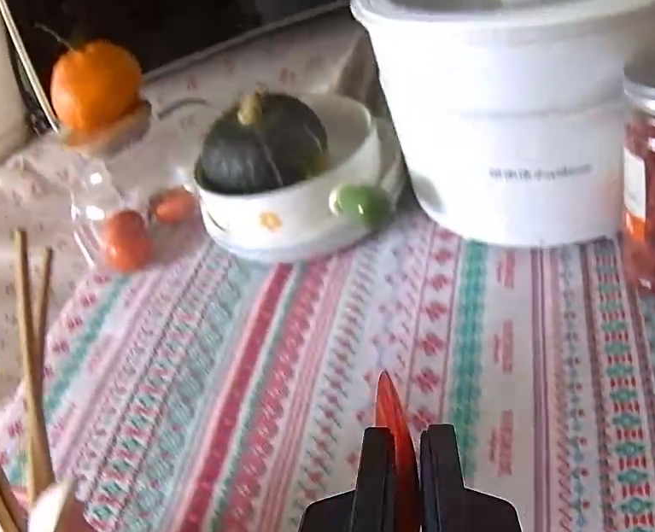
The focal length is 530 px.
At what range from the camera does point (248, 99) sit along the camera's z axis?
479mm

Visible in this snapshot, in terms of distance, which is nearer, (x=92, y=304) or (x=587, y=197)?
(x=587, y=197)

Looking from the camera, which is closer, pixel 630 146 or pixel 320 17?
pixel 630 146

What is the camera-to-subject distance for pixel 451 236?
0.482 m

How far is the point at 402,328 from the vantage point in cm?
41.9

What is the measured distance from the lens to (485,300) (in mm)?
417

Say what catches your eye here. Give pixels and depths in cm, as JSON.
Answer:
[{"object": "striped tablecloth", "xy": [577, 382], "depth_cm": 34.2}]

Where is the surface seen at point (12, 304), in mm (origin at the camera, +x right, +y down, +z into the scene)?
(-406, 47, 737)

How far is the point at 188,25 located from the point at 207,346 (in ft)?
1.134

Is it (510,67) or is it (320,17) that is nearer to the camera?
(510,67)

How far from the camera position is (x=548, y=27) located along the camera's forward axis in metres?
0.316

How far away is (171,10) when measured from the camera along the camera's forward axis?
594 mm

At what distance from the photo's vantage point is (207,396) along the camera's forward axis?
421mm

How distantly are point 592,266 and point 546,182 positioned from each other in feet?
0.246

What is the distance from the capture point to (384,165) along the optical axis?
487mm

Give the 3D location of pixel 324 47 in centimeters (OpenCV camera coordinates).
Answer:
(-0.8, -25.0, 69.5)

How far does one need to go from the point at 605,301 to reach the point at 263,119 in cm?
28.4

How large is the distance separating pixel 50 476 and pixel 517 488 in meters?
0.228
